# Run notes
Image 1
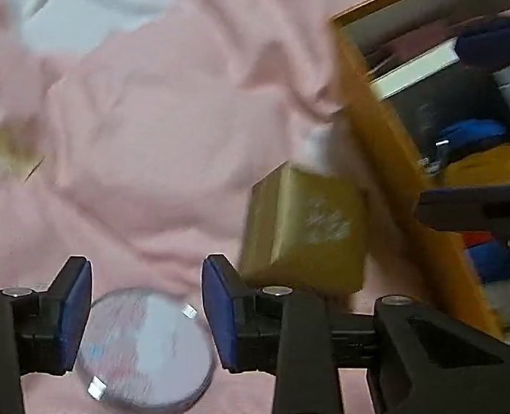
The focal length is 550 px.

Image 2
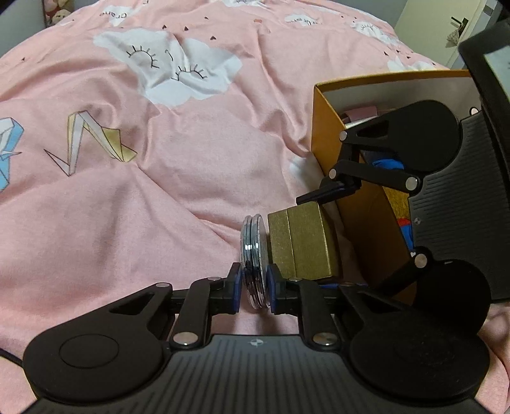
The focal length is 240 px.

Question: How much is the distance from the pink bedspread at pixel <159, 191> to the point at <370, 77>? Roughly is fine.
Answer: Approximately 236mm.

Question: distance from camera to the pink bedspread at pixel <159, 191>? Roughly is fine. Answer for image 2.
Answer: Approximately 207mm.

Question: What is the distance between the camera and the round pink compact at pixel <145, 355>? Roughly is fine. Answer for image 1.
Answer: Approximately 262mm.

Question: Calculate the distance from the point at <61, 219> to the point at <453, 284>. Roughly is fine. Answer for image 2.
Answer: Approximately 229mm.

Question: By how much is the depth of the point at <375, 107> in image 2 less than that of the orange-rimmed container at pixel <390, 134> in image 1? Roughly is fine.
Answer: 52mm.

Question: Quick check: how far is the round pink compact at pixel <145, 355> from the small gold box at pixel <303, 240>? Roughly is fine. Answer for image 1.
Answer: Approximately 99mm.

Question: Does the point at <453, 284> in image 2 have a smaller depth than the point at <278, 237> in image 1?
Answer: Yes.

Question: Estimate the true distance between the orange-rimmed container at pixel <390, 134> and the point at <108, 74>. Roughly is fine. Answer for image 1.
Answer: Approximately 192mm.

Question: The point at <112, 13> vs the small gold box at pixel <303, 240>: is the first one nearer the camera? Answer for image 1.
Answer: No.

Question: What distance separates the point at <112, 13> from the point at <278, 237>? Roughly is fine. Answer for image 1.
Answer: Approximately 225mm.

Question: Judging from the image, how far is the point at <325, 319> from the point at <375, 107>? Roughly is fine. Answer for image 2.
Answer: Approximately 242mm.

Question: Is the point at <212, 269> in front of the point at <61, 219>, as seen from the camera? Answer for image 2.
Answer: No.

